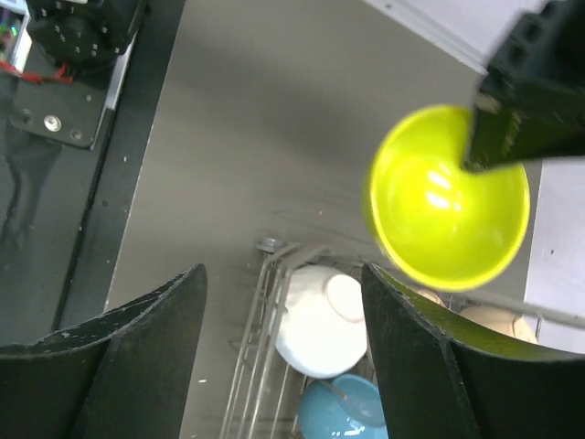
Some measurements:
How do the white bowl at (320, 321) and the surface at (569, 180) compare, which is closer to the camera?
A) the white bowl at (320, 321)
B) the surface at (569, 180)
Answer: A
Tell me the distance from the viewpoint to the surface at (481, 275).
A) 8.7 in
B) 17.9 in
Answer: A
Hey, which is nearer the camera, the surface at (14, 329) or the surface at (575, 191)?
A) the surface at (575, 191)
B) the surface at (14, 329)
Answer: B
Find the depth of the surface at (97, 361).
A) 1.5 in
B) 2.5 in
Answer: B
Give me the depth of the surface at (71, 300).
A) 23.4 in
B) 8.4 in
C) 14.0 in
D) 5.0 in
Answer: C
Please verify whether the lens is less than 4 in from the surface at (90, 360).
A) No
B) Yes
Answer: B
